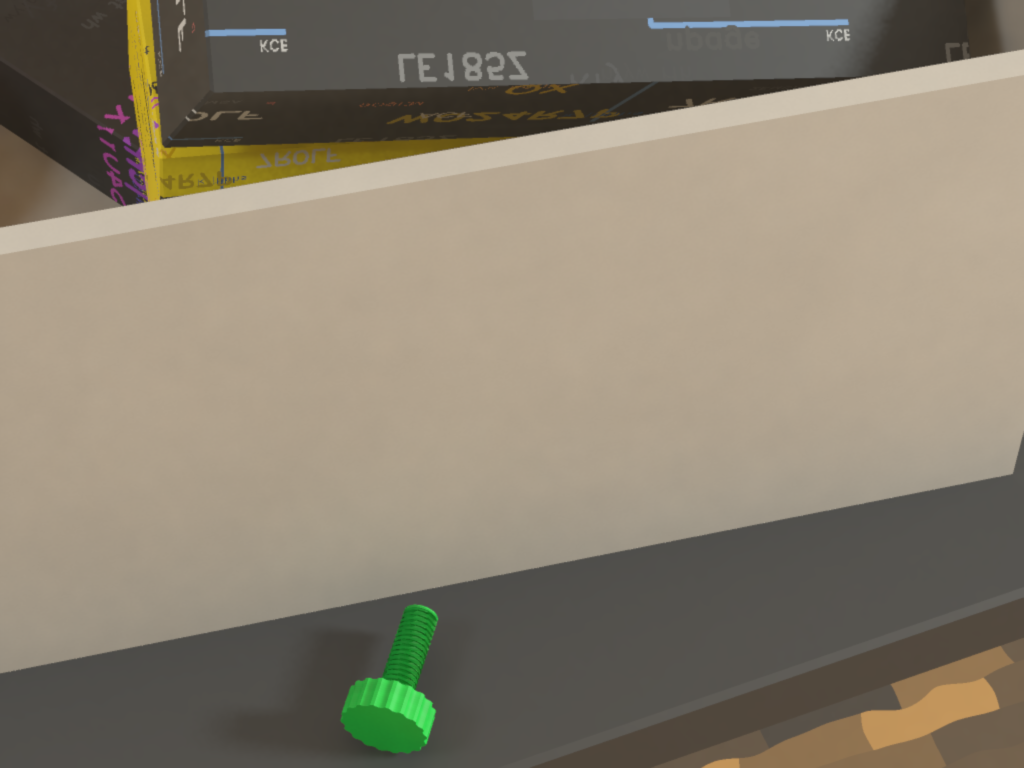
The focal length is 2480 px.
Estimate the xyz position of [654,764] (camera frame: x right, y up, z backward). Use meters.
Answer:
(0.040, -0.107, -0.695)

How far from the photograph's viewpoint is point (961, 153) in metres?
0.604

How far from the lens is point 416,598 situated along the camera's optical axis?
700 mm

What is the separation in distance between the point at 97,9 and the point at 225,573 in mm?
214

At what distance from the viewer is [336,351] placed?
0.609 metres

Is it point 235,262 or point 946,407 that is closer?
point 235,262

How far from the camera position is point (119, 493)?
634 millimetres

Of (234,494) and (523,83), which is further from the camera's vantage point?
(234,494)

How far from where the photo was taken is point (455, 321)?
611 mm

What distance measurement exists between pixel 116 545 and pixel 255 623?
5.9 cm

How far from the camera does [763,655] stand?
0.687 m

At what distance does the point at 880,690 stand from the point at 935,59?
41.16 inches

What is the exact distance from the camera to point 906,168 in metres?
0.604

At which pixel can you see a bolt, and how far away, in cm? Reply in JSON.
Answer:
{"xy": [394, 694], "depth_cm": 65.4}

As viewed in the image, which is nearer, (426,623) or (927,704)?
(426,623)

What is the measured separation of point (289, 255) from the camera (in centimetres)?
57.8

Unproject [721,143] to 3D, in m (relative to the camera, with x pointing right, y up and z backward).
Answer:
(0.049, 0.056, -0.581)

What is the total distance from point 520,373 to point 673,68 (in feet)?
0.287
